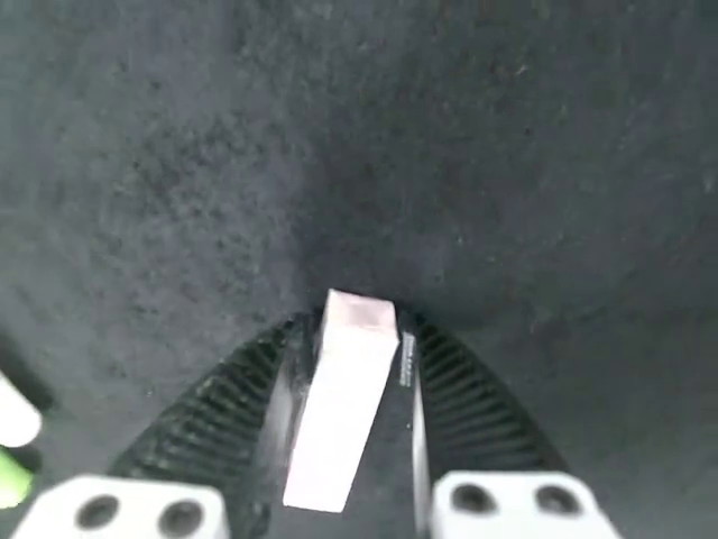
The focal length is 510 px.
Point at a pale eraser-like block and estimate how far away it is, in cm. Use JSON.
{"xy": [342, 416], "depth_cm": 12.3}
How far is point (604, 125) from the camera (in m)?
0.10
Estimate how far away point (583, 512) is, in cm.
7.3
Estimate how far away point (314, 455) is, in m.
0.13
